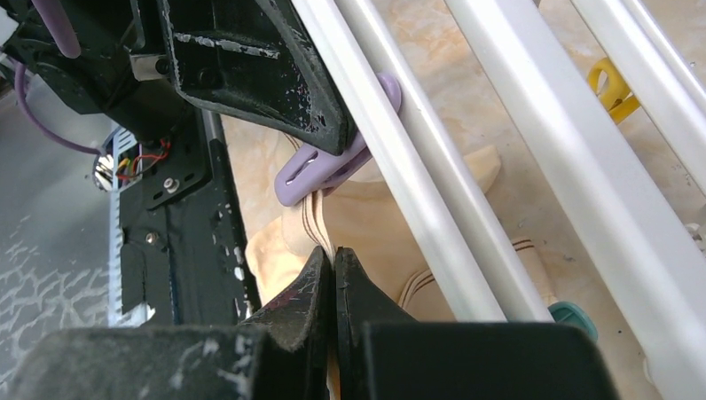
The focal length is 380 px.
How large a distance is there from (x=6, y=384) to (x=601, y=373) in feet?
1.438

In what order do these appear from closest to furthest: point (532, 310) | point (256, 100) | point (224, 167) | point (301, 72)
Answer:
point (532, 310), point (301, 72), point (256, 100), point (224, 167)

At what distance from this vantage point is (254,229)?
0.988 ft

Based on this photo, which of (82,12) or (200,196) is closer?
(82,12)

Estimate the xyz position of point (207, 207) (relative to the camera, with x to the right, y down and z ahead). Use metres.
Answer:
(-0.125, 0.007, 0.327)

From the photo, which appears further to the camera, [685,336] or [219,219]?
[219,219]

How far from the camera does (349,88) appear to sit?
0.098 meters

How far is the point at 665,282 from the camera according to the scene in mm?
95

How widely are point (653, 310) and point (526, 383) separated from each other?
0.299ft

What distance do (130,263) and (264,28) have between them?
0.285 meters

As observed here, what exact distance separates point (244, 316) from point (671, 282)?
0.789 feet

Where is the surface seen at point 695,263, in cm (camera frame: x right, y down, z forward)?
(8.6, 1.6, 9.6)

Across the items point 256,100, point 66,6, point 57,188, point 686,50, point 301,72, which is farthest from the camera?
point 57,188

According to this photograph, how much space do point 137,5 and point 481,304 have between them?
154 mm

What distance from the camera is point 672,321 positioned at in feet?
0.309

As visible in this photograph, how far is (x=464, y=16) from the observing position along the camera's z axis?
0.130 metres

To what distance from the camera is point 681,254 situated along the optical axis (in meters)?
0.097

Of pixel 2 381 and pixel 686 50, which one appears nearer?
pixel 686 50

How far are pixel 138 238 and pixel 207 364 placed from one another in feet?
1.151

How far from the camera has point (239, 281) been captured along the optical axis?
28.3 centimetres

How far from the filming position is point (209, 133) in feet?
1.218

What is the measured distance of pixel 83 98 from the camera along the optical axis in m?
0.298

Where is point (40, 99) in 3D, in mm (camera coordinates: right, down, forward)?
(-453, -145, 544)
